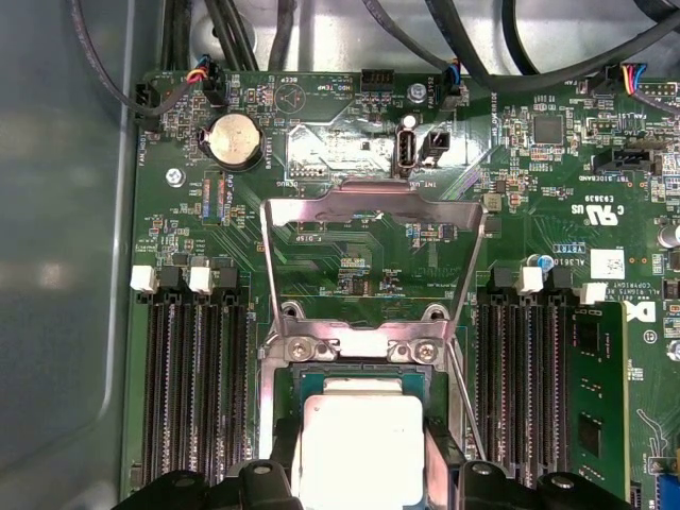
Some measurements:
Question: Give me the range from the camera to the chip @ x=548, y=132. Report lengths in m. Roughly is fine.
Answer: About 0.16 meters.

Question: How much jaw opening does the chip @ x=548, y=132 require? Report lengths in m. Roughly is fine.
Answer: About 0.01 meters.

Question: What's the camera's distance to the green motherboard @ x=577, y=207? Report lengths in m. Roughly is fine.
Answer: About 0.16 meters.

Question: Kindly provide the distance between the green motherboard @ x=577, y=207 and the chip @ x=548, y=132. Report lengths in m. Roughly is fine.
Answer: About 0.03 meters.

